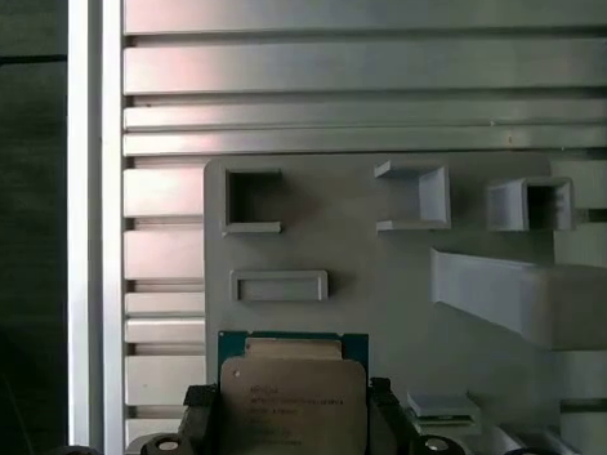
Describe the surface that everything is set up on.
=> a slatted metal worktop
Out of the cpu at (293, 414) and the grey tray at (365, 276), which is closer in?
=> The cpu is nearer the lens.
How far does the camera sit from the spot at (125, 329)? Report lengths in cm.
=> Estimated at 32.2 cm.
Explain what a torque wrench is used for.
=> A torque wrench is used to tighten a nut or bolt to a set torque.
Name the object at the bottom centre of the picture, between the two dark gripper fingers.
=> a computer processor (CPU)
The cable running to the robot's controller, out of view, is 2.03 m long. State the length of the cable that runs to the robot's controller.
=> The cable to the controller is 2.03 m long.
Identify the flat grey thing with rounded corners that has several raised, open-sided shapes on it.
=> a grey base plate with holders
